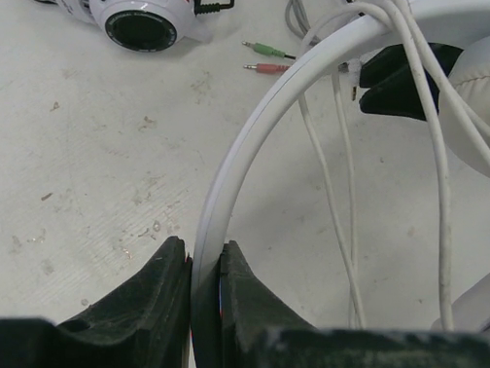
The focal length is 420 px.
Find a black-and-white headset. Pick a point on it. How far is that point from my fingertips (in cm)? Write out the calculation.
Where the fingertips would meet: at (204, 246), depth: about 14.9 cm
Black-and-white headset: at (140, 1), depth: about 35.8 cm
Ahead = object depth - fingertip depth = 35.8 - 14.9 = 20.9 cm
Right of the fingertips: about -6.2 cm
Down from the fingertips: about -18.5 cm
Straight-line distance = sqrt(ahead^2 + right^2 + down^2) = sqrt(20.9^2 + (-6.2)^2 + (-18.5)^2) = 28.6 cm
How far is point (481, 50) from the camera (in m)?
0.132
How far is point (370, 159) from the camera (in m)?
0.448
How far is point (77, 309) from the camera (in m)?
0.405
